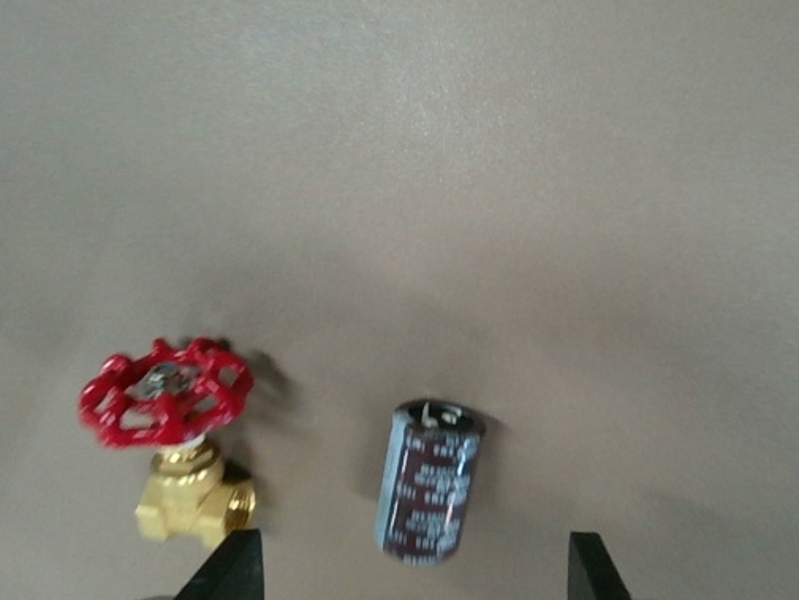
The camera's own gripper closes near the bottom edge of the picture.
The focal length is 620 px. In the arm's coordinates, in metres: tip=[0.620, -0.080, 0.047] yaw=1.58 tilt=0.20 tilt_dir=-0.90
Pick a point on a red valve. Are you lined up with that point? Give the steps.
Red valve: at (171, 396)
Where the gripper would land: (434, 520)
Offset right in the image ~ -0.078 m
Offset up in the image ~ 0.042 m
Image right, in the arm's axes = (cos(yaw), sin(yaw)) = (cos(1.58), sin(1.58)) = (-0.009, 1.000)
Image up, in the arm's axes = (-sin(yaw), cos(yaw)) = (-1.000, -0.009)
Move = offset right * image right + offset up * image up = -0.078 * (-0.009, 1.000) + 0.042 * (-1.000, -0.009) = (-0.041, -0.078) m
New position = tip + move = (0.620, -0.080) + (-0.041, -0.078) = (0.579, -0.158) m
Length of the move = sqrt((-0.041)**2 + (-0.078)**2) = 0.088 m
Lined up (within 0.02 m)? 0.088 >= 0.02, so no
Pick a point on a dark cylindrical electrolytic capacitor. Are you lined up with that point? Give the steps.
Dark cylindrical electrolytic capacitor: at (435, 440)
Where the gripper would land: (434, 520)
Offset right in the image ~ 0.001 m
Offset up in the image ~ 0.027 m
Image right, in the arm's axes = (cos(yaw), sin(yaw)) = (cos(1.58), sin(1.58)) = (-0.009, 1.000)
Image up, in the arm's axes = (-sin(yaw), cos(yaw)) = (-1.000, -0.009)
Move = offset right * image right + offset up * image up = 0.001 * (-0.009, 1.000) + 0.027 * (-1.000, -0.009) = (-0.027, 0.001) m
New position = tip + move = (0.620, -0.080) + (-0.027, 0.001) = (0.593, -0.079) m
Length of the move = sqrt((-0.027)**2 + 0.001**2) = 0.027 m
Lined up (within 0.02 m)? 0.027 >= 0.02, so no
